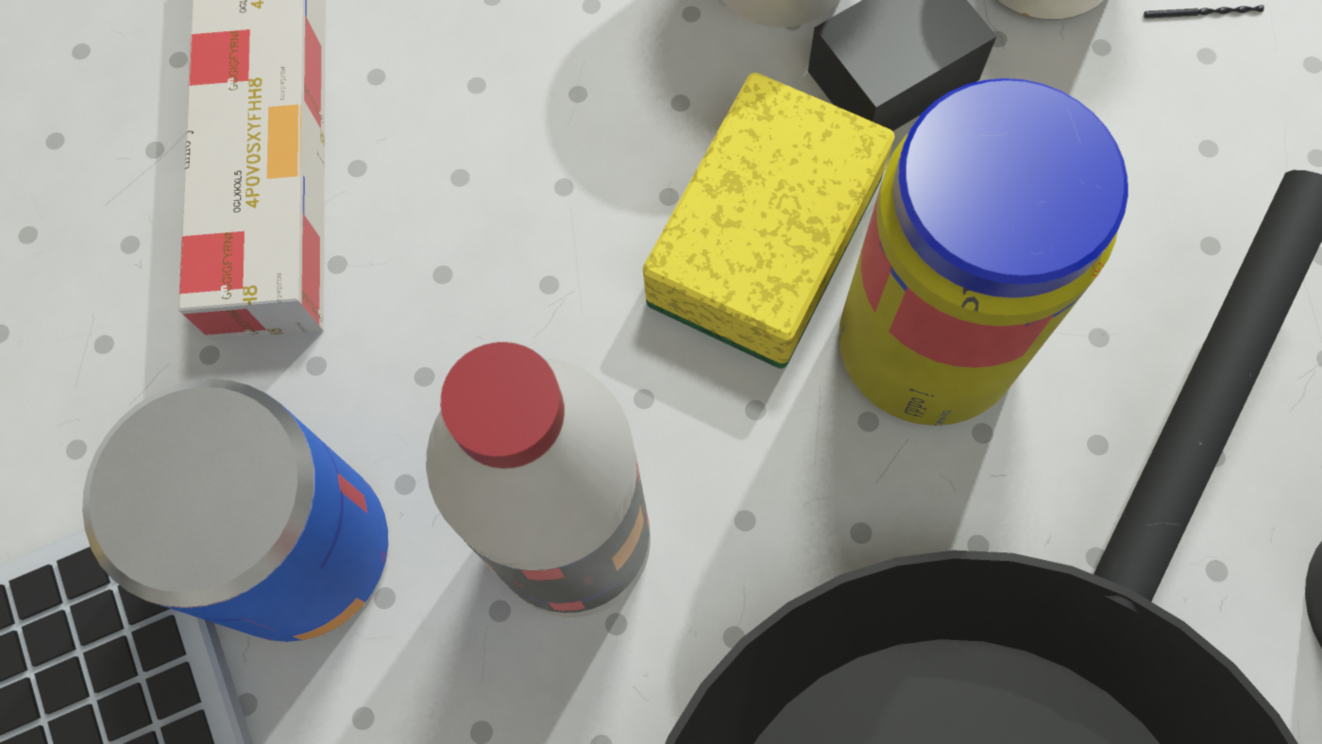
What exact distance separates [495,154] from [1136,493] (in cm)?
29.7

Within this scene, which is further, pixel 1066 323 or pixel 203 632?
pixel 1066 323

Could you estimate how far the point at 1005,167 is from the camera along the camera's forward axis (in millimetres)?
379

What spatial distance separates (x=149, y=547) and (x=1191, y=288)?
1.350 feet

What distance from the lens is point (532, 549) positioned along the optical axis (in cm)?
36.0

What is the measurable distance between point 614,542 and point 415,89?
265 mm

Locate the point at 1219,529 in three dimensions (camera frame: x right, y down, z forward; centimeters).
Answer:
(21.8, 6.1, 49.5)

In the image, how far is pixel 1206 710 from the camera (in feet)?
1.469

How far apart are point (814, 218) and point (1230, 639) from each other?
22.6 cm

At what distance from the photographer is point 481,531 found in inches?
14.10

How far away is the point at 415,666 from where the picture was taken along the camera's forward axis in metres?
0.488

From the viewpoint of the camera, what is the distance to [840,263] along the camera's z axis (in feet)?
1.753

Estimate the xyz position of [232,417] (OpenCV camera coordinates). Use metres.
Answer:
(-0.137, 0.015, 0.406)

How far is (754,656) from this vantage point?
17.67 inches

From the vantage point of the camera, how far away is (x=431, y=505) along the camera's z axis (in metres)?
0.507

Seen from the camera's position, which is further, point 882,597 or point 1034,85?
point 882,597

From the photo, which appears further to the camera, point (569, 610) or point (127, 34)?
point (127, 34)

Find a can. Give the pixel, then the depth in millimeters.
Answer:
(233, 514), 396 millimeters
